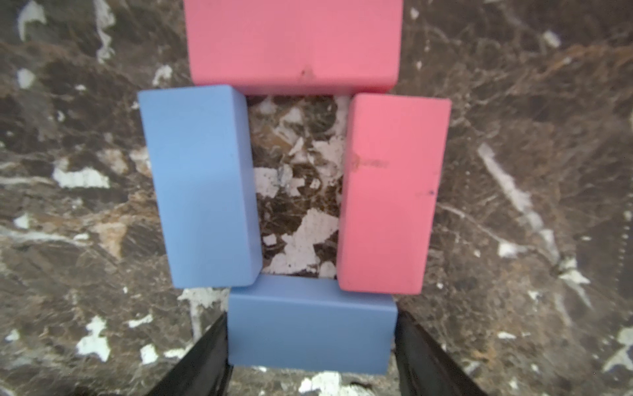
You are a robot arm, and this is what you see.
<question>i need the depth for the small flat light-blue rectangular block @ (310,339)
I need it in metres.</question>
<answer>Estimated at 0.079 m.</answer>
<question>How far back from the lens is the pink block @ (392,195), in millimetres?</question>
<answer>It's 71 mm away.</answer>
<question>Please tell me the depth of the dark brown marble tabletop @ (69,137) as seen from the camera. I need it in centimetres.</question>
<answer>I'd say 8.2 cm.</answer>
